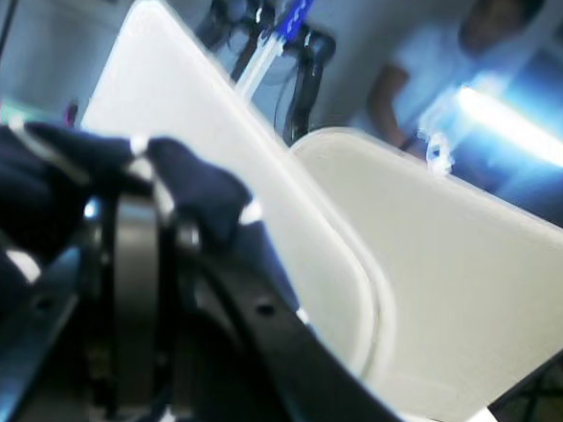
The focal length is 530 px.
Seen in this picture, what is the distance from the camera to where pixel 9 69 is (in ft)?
6.859

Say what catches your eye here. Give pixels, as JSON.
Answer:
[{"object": "person", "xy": [457, 57]}]

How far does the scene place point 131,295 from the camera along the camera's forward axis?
0.291 ft

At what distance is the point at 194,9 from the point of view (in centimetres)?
225.5

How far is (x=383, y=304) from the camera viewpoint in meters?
0.333

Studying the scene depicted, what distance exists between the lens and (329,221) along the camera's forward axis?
36.6 cm
